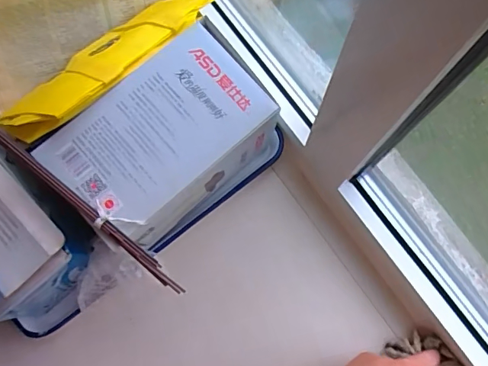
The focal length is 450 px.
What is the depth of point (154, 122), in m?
0.477
